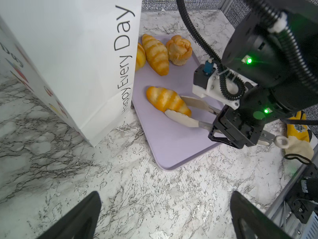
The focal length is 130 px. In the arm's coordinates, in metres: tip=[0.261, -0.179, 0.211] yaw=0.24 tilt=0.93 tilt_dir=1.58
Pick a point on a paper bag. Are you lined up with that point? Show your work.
Paper bag: at (71, 52)
Going straight down, the gripper lands at: (133, 191)
Gap right in the picture ≈ -0.079 m
Gap up in the picture ≈ 0.099 m
Picture right, in the arm's axes = (cos(yaw), sin(yaw)) = (cos(0.24), sin(0.24)) = (0.971, 0.238)
Picture up, in the arm's axes = (-sin(yaw), cos(yaw)) = (-0.238, 0.971)
Move = gap right × picture right + gap up × picture up = -0.079 × (0.971, 0.238) + 0.099 × (-0.238, 0.971) = (-0.100, 0.077) m
Target = tip + move = (0.261, -0.179) + (-0.100, 0.077) = (0.161, -0.102) m
Distance to move = √((-0.100)² + 0.077²) = 0.126 m
Lined up (within 0.02 m)? 0.126 ≥ 0.02, so no
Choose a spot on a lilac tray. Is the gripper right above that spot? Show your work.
Lilac tray: at (173, 148)
Going straight down, the gripper lands at: (133, 191)
Gap right in the picture ≈ 0.091 m
Gap up in the picture ≈ 0.088 m
Picture right, in the arm's axes = (cos(yaw), sin(yaw)) = (cos(0.24), sin(0.24)) = (0.971, 0.238)
Picture up, in the arm's axes = (-sin(yaw), cos(yaw)) = (-0.238, 0.971)
Move = gap right × picture right + gap up × picture up = 0.091 × (0.971, 0.238) + 0.088 × (-0.238, 0.971) = (0.067, 0.107) m
Target = tip + move = (0.261, -0.179) + (0.067, 0.107) = (0.328, -0.072) m
Distance to move = √(0.067² + 0.107²) = 0.126 m
Lined up (within 0.02 m)? 0.126 ≥ 0.02, so no
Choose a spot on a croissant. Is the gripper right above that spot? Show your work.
Croissant: at (165, 100)
Going straight down, the gripper lands at: (133, 191)
Gap right in the picture ≈ 0.061 m
Gap up in the picture ≈ 0.192 m
Picture right, in the arm's axes = (cos(yaw), sin(yaw)) = (cos(0.24), sin(0.24)) = (0.971, 0.238)
Picture up, in the arm's axes = (-sin(yaw), cos(yaw)) = (-0.238, 0.971)
Move = gap right × picture right + gap up × picture up = 0.061 × (0.971, 0.238) + 0.192 × (-0.238, 0.971) = (0.014, 0.201) m
Target = tip + move = (0.261, -0.179) + (0.014, 0.201) = (0.275, 0.022) m
Distance to move = √(0.014² + 0.201²) = 0.201 m
Lined up (within 0.02 m)? 0.201 ≥ 0.02, so no
